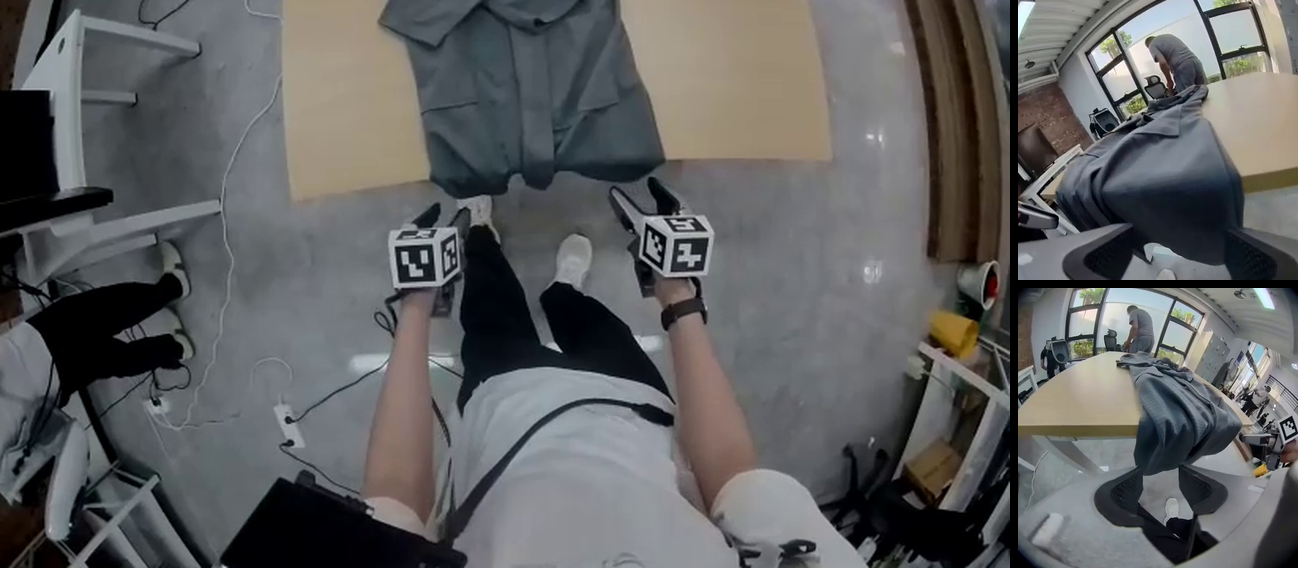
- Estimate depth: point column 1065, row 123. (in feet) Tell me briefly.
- Point column 1065, row 123 sits about 10.2 feet away.
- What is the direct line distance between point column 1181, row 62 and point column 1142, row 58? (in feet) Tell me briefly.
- Around 5.0 feet, point to point.
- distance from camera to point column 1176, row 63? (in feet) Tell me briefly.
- It's 4.5 feet away.
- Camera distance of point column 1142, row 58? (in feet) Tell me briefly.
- Around 8.3 feet.
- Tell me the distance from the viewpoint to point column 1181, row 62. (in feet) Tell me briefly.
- Depth: 4.4 feet.
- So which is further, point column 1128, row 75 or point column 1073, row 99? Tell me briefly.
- It's point column 1073, row 99.
